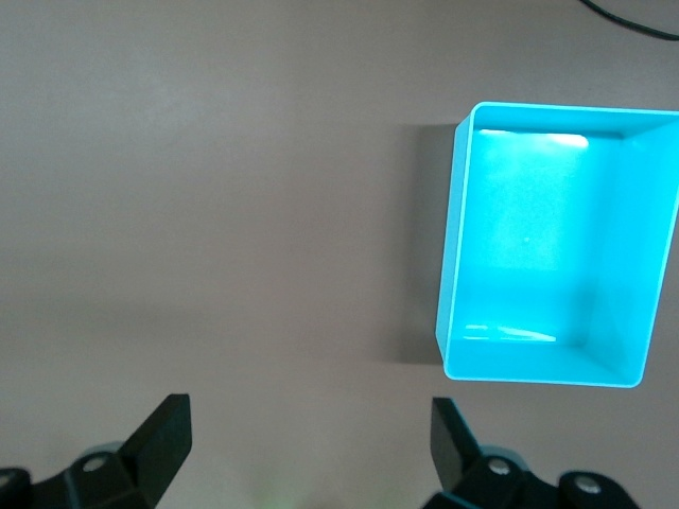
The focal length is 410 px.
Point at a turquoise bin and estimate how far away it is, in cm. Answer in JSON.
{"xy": [562, 204], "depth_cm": 54.9}
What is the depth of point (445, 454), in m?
0.127
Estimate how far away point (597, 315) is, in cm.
56.0
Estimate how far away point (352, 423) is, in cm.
61.7
